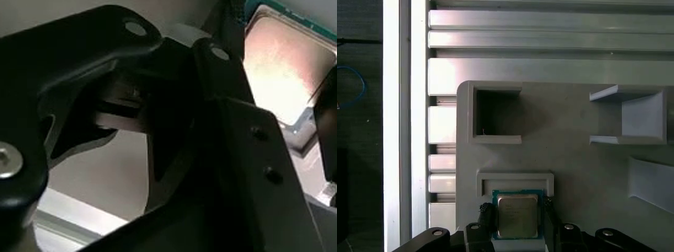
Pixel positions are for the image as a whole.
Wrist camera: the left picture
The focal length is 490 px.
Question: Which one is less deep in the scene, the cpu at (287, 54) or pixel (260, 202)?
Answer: pixel (260, 202)

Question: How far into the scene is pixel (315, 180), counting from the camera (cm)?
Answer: about 18.8 cm

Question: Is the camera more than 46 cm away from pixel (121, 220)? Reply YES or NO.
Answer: NO

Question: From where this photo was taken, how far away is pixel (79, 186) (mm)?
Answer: about 210 mm

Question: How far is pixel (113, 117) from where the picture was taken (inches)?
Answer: about 4.6 in

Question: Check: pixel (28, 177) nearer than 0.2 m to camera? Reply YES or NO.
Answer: YES

